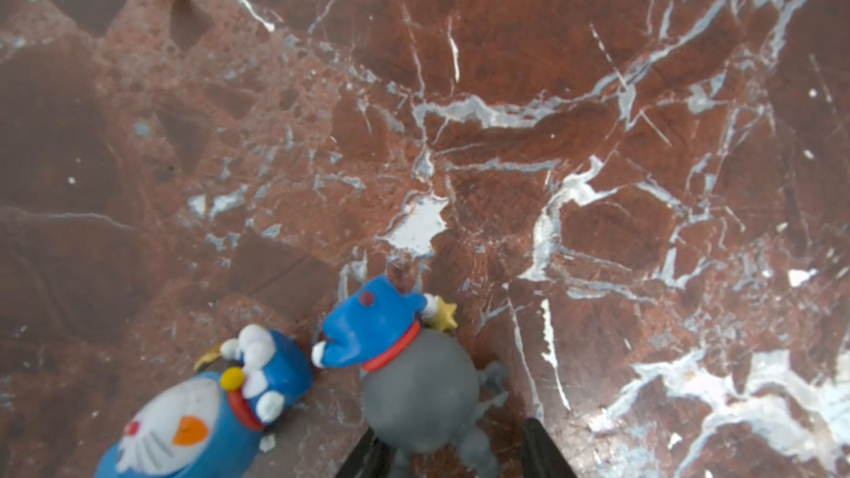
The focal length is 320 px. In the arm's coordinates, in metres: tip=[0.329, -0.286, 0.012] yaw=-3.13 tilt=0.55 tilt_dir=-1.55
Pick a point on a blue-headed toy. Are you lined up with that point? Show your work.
Blue-headed toy: at (185, 450)
Where the gripper would land: (453, 441)
Error right in the image ≈ -0.062 m
Error up in the image ≈ 0.007 m (measured parallel to the ground, though from here the point appears below the landing spot)
Image right, in the arm's axes = (cos(yaw), sin(yaw)) = (cos(-3.13), sin(-3.13)) = (-1.000, -0.012)
Image up, in the arm's axes = (-sin(yaw), cos(yaw)) = (0.012, -1.000)
Move = error right × image right + error up × image up = -0.062 × (-1.000, -0.012) + 0.007 × (0.012, -1.000) = (0.062, -0.006) m
Target = tip + move = (0.329, -0.286) + (0.062, -0.006) = (0.391, -0.292) m
Distance to move = √(0.062² + (-0.006)²) = 0.062 m
Lined up (within 0.02 m)? 0.062 ≥ 0.02, so no
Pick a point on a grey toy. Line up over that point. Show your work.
Grey toy: at (424, 408)
Where the gripper would land: (453, 441)
Error right in the image ≈ -0.007 m
Error up in the image ≈ 0.015 m
Image right, in the arm's axes = (cos(yaw), sin(yaw)) = (cos(-3.13), sin(-3.13)) = (-1.000, -0.012)
Image up, in the arm's axes = (-sin(yaw), cos(yaw)) = (0.012, -1.000)
Move = error right × image right + error up × image up = -0.007 × (-1.000, -0.012) + 0.015 × (0.012, -1.000) = (0.007, -0.015) m
Target = tip + move = (0.329, -0.286) + (0.007, -0.015) = (0.336, -0.301) m
Distance to move = √(0.007² + (-0.015)²) = 0.017 m
Lined up before the move (within 0.02 m)? 0.017 < 0.02, so yes
